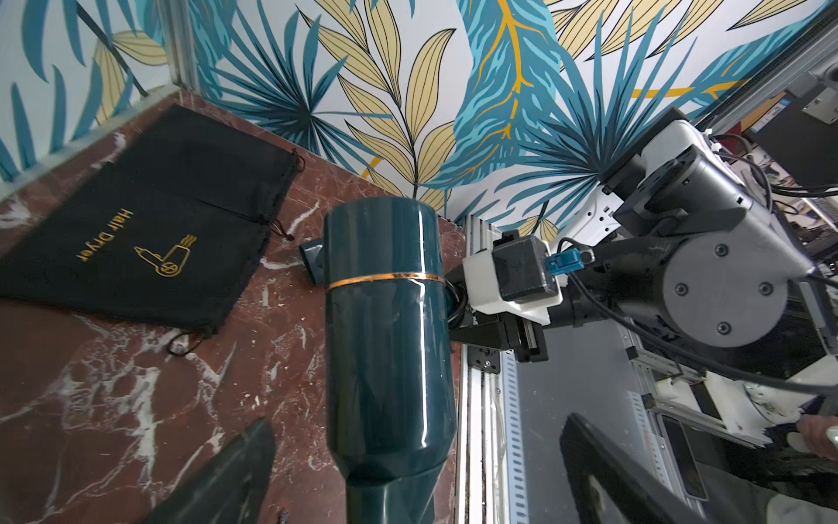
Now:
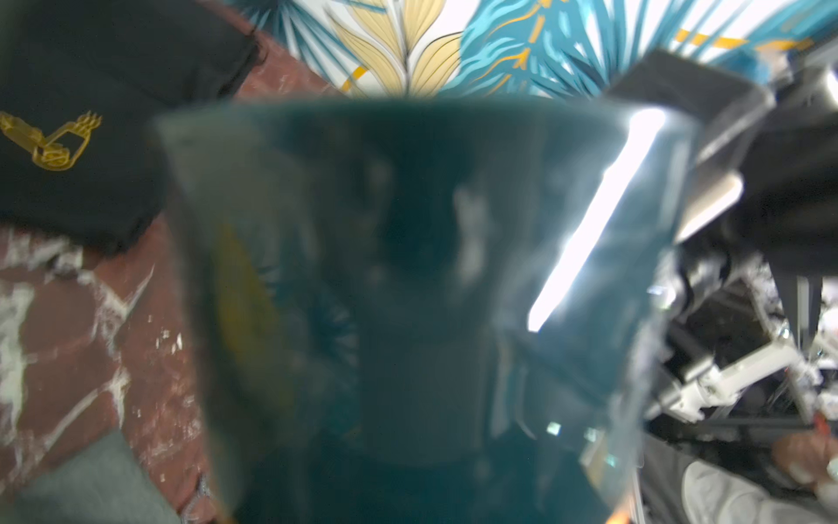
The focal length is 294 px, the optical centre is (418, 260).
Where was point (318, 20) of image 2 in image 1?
[341, 130]
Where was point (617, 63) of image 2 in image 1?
[588, 122]
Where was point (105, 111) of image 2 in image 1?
[199, 231]
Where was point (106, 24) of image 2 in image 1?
[198, 168]
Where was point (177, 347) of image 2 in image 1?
[256, 404]
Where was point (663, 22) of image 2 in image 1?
[617, 86]
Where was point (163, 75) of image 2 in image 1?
[235, 196]
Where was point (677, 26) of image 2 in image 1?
[630, 88]
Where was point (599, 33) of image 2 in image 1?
[566, 103]
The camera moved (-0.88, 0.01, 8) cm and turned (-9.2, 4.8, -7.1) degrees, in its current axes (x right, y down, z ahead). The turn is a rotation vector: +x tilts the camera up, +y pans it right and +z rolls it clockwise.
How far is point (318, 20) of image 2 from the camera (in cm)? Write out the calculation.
Same point in image 1: (341, 130)
Lens distortion: small, but non-square pixels can throw off triangulation
Estimated depth ≈ 55.4 cm
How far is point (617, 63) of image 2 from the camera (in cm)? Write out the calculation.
Same point in image 1: (588, 122)
Lens distortion: small, but non-square pixels can throw off triangulation
Estimated depth ≈ 52.6 cm
